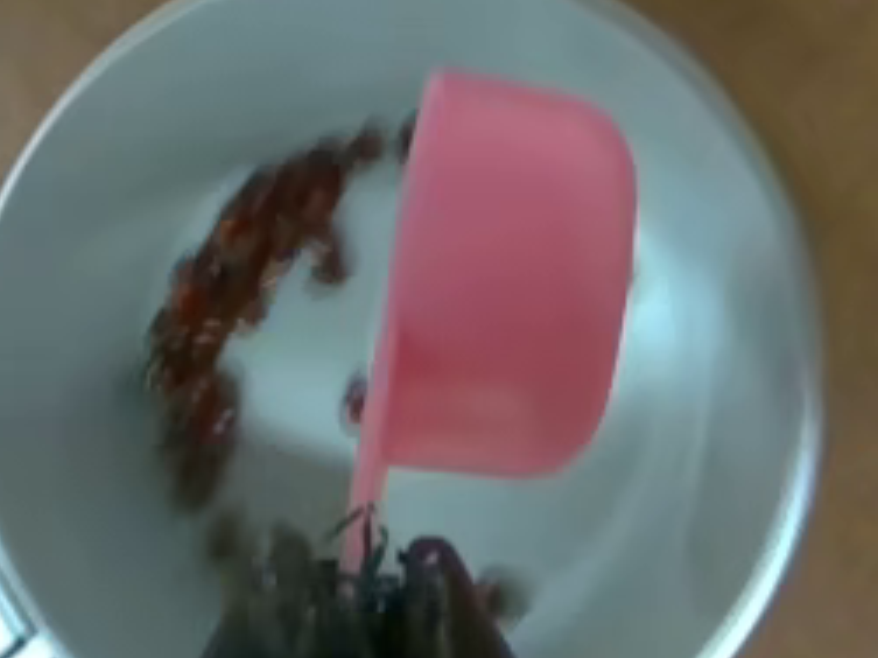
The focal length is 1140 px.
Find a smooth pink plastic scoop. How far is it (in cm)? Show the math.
Pixel: (515, 215)
Opposite edges: (388, 287), (619, 328)
Span in pixels = √((619 − 388)² + (328 − 287)²) = 235 px
True span ≈ 2.4 cm
Distance from the camera = focal length × true span ÷ span in pixels = 1140 × 2.4 ÷ 235 = 11.6 cm
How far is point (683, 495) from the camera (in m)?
0.178
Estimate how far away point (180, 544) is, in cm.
18.8
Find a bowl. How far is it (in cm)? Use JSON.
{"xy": [285, 57], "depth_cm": 19.1}
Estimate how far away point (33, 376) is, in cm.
17.5
